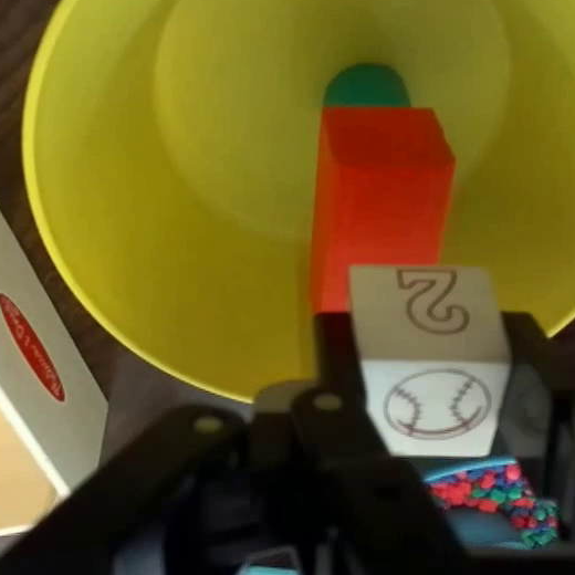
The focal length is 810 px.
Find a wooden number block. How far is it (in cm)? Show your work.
Pixel: (431, 343)
Endpoints: (429, 268), (429, 456)
Size in the image = 456 - 268 = 188 px
True size ≈ 3.8 cm
Depth = focal length · true size / size in the image = 810 · 3.8 / 188 = 16.4 cm
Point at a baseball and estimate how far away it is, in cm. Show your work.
Pixel: (437, 400)
Endpoints: (385, 404), (491, 404)
Size in the image = 491 - 385 = 106 px
True size ≈ 2.1 cm
Depth = focal length · true size / size in the image = 810 · 2.1 / 106 = 16.0 cm
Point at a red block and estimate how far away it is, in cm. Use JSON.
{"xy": [383, 149], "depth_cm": 19.3}
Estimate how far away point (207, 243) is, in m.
0.288
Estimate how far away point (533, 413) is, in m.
0.142
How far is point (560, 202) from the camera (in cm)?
25.8
